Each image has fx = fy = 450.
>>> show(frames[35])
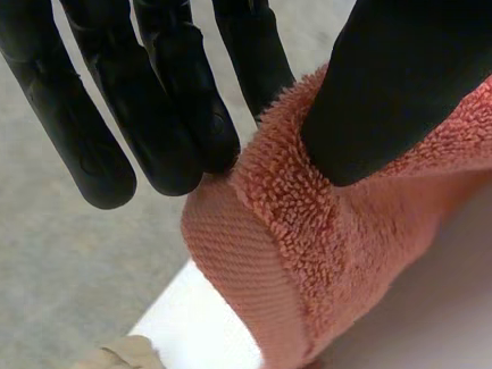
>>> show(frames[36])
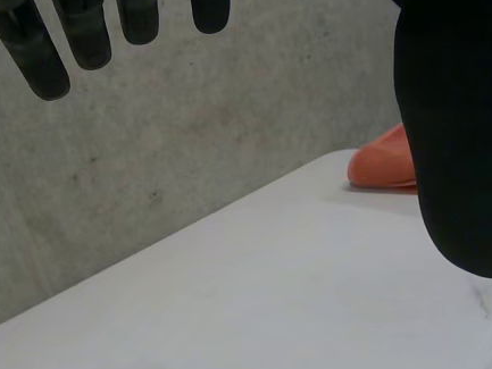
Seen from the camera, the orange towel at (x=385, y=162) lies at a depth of 64.3 centimeters.
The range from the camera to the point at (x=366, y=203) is 63.6 centimeters.
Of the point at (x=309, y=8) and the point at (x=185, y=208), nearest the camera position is the point at (x=185, y=208).
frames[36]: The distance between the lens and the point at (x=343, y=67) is 101.2 centimeters.
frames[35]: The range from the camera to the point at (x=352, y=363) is 35.2 centimeters.
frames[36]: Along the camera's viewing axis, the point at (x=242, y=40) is 84.1 centimeters out.
